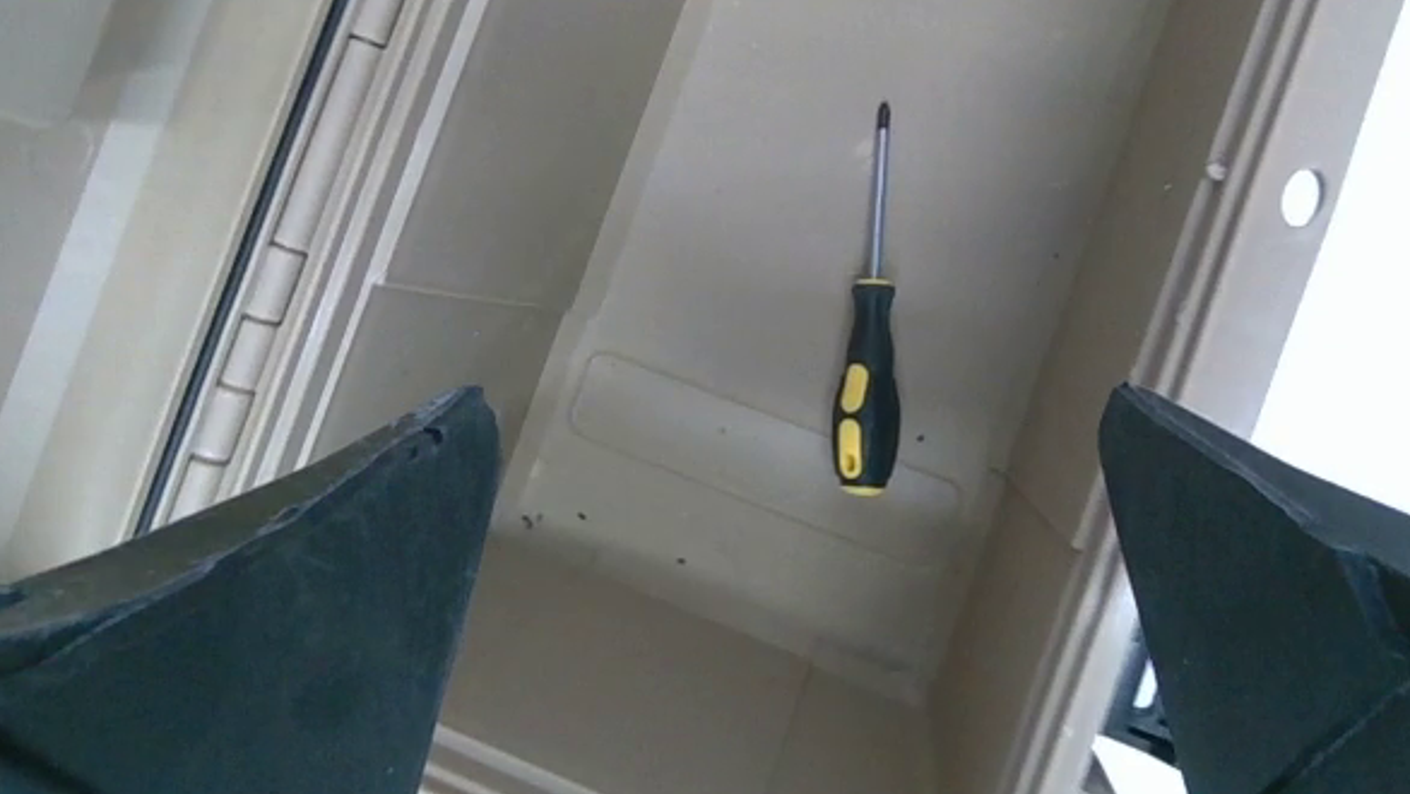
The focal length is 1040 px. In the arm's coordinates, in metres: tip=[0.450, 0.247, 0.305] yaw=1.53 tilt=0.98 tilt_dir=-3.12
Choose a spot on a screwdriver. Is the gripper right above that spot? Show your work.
Screwdriver: pixel (869, 398)
Going straight down, the gripper lands at: (868, 388)
Gap right in the picture ≈ 0.000 m
Gap up in the picture ≈ -0.004 m
Picture right, in the arm's axes = (cos(yaw), sin(yaw)) = (cos(1.53), sin(1.53)) = (0.041, 0.999)
Picture up, in the arm's axes = (-sin(yaw), cos(yaw)) = (-0.999, 0.041)
Move = gap right × picture right + gap up × picture up = 0.000 × (0.041, 0.999) + (-0.004) × (-0.999, 0.041) = (0.004, 0.000) m
Goal = tip + move = (0.450, 0.247) + (0.004, 0.000) = (0.454, 0.247) m
Distance to move = √(0.004² + 0.000²) = 0.004 m
Lined up (within 0.02 m)? 0.004 < 0.02, so yes
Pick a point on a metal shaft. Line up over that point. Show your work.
Metal shaft: pixel (874, 253)
Going straight down, the gripper lands at: (868, 388)
Gap right in the picture ≈ 0.002 m
Gap up in the picture ≈ 0.054 m
Picture right, in the arm's axes = (cos(yaw), sin(yaw)) = (cos(1.53), sin(1.53)) = (0.041, 0.999)
Picture up, in the arm's axes = (-sin(yaw), cos(yaw)) = (-0.999, 0.041)
Move = gap right × picture right + gap up × picture up = 0.002 × (0.041, 0.999) + 0.054 × (-0.999, 0.041) = (-0.054, 0.004) m
Goal = tip + move = (0.450, 0.247) + (-0.054, 0.004) = (0.396, 0.251) m
Distance to move = √((-0.054)² + 0.004²) = 0.054 m
Lined up to begin with (within 0.02 m)? 0.054 ≥ 0.02, so no
